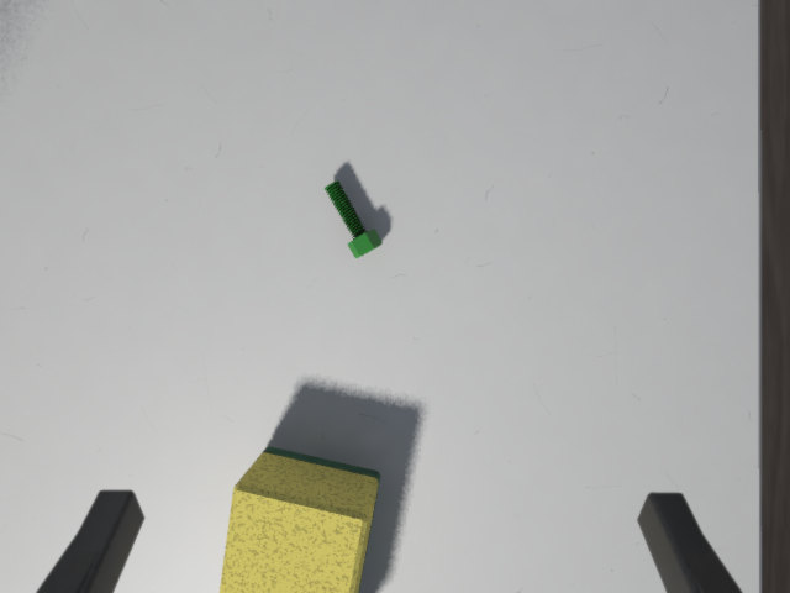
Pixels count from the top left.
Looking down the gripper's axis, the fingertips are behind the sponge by 74 millimetres.
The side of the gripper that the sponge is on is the left.
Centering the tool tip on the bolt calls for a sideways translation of 18 millimetres left.
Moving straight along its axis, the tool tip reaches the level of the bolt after 154 millimetres.
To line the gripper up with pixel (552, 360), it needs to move 72 millimetres right.
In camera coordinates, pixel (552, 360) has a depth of 249 millimetres.
